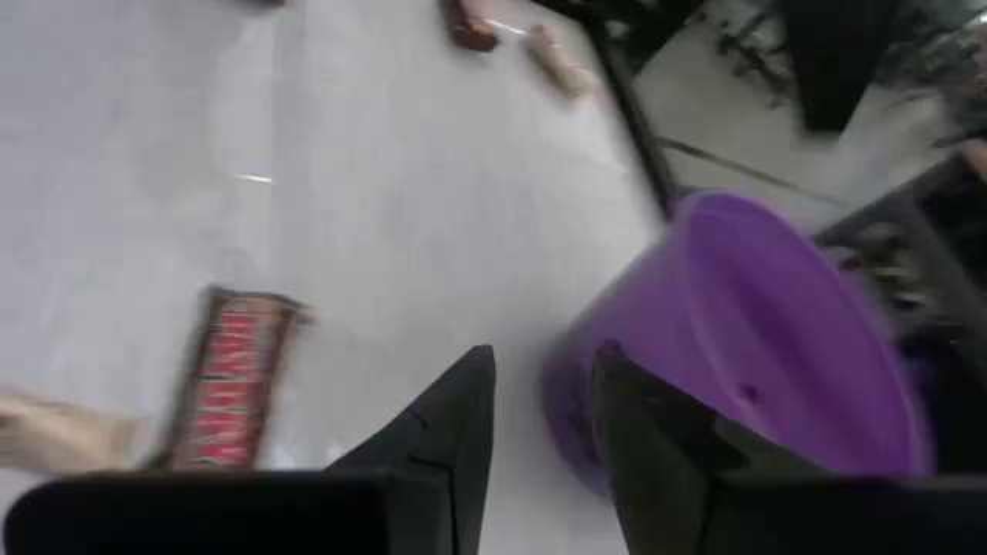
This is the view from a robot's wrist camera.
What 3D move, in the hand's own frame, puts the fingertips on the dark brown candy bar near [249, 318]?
left by 105 mm, down by 25 mm, forward by 76 mm
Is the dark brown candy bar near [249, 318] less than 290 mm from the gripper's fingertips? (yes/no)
yes
